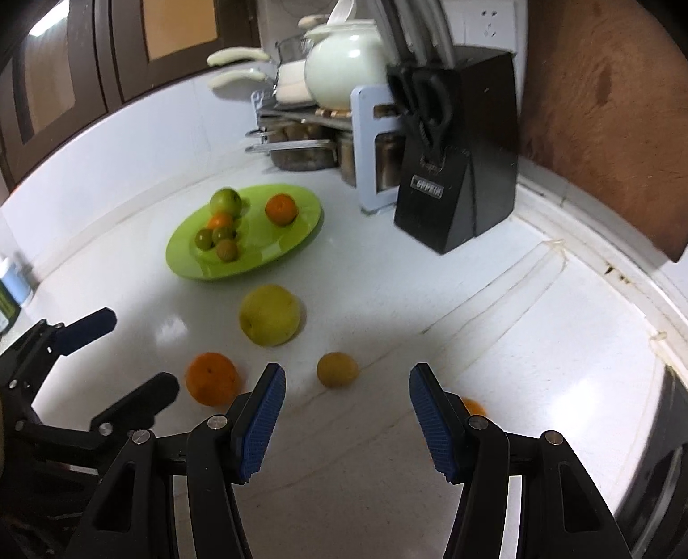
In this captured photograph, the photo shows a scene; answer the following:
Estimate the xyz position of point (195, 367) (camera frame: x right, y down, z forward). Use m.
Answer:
(-0.109, 0.063, 0.173)

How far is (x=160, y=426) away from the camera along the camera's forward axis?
0.553 ft

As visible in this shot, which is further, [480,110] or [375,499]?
[480,110]

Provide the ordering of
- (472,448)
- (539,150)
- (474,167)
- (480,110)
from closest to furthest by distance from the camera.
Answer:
(472,448) < (480,110) < (474,167) < (539,150)

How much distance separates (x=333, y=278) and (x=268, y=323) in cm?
9.9

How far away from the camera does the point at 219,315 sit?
0.254 meters

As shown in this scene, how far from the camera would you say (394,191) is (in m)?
0.351

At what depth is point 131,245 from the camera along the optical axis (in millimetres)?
389

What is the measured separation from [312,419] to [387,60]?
36.7 centimetres

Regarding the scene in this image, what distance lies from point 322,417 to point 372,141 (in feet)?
0.922

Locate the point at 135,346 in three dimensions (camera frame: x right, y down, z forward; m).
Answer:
(-0.226, 0.069, 0.229)

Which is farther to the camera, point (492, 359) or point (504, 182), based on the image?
point (504, 182)

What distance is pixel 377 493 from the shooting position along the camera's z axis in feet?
0.442

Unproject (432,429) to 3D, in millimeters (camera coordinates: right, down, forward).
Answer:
(31, 51, 82)

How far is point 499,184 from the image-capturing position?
0.275 m

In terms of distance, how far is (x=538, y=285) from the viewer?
249 mm

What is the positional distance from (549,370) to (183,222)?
49.4 cm

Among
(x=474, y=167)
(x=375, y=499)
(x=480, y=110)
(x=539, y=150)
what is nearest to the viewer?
(x=375, y=499)

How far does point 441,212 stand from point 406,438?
0.702ft

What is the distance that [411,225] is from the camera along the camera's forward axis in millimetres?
311

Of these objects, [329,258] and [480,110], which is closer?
[480,110]

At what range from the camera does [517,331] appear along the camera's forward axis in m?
0.212

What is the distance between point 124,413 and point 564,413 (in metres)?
0.288
